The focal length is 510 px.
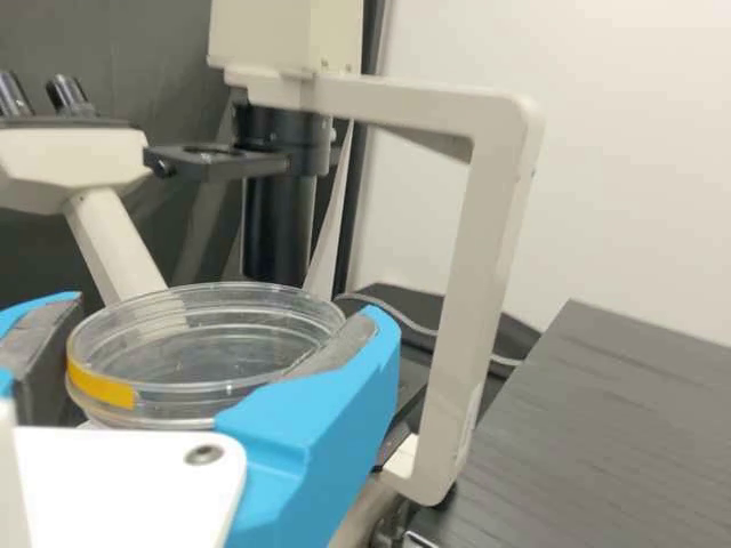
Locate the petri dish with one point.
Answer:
(207, 355)

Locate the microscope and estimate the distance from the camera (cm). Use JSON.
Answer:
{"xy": [459, 309], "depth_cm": 25.6}

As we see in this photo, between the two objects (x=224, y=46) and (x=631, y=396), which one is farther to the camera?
(x=631, y=396)

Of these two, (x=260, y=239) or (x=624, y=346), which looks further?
(x=624, y=346)

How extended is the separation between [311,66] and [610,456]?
0.333 m

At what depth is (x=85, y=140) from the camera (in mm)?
423

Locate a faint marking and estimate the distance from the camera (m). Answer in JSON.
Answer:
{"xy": [471, 414], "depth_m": 0.280}

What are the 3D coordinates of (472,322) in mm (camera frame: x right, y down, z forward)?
(53, 24, 253)

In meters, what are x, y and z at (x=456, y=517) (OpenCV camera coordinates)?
(0.053, 0.142, 0.300)

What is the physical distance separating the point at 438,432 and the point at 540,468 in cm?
11.8

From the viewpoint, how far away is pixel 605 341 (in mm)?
575

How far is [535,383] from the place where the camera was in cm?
46.6

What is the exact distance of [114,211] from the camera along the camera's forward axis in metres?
0.413

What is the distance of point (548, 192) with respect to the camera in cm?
95.2

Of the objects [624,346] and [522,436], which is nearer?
[522,436]

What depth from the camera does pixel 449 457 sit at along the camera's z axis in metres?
0.279

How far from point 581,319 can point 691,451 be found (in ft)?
0.839

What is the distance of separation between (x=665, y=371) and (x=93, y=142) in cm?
57.1

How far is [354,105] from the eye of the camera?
0.852 feet

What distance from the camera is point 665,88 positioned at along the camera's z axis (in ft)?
2.716
